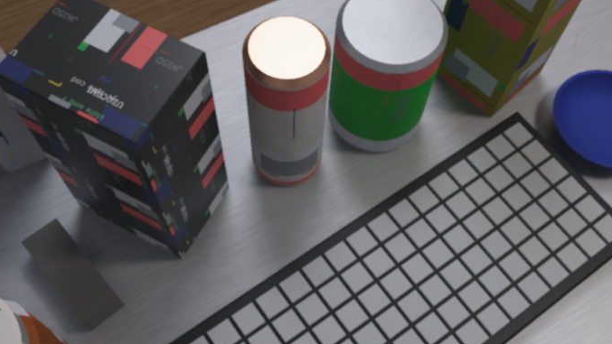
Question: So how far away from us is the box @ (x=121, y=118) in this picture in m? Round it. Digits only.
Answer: 0.34

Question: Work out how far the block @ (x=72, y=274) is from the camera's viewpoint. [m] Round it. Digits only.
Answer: 0.45

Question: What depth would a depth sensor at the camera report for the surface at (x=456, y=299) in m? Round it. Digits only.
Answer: 0.45

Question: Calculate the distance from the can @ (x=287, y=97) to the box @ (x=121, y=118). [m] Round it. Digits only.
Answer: 0.10

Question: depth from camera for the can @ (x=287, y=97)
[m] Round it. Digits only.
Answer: 0.40

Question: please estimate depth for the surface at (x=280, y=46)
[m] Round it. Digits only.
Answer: 0.40

